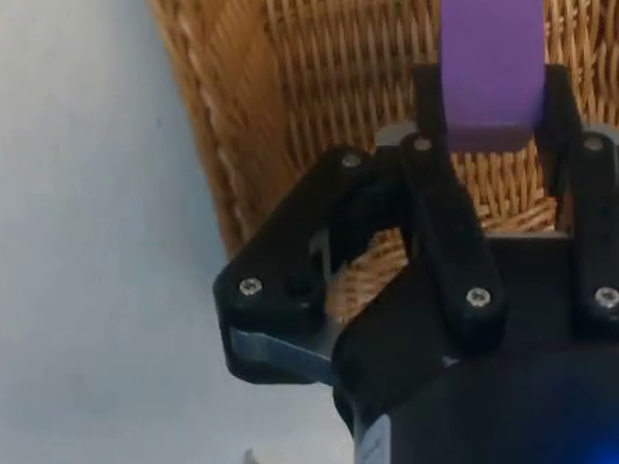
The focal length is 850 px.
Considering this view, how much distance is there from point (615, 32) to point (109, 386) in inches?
11.63

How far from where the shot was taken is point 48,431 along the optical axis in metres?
0.461

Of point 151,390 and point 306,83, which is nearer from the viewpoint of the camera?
point 306,83

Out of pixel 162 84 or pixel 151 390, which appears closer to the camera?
pixel 162 84

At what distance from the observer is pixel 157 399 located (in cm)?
45.2

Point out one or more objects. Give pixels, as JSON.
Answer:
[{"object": "purple triangular block", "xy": [491, 66]}]

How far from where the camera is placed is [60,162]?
36.3cm

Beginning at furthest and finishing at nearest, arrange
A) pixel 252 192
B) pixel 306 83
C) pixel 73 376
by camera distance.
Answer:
pixel 73 376 > pixel 306 83 > pixel 252 192

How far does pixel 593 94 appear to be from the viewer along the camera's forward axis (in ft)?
1.126

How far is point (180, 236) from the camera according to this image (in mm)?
389

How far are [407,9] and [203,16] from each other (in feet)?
0.290

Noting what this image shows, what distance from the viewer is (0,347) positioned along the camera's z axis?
42.3 cm

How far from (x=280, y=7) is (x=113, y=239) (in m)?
0.137

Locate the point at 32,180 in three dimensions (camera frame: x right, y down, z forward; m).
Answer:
(-0.115, -0.021, 0.367)

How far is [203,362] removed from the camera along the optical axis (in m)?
0.438

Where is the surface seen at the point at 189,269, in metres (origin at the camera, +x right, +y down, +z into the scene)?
(-0.056, 0.017, 0.401)

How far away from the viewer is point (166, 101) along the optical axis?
0.348m
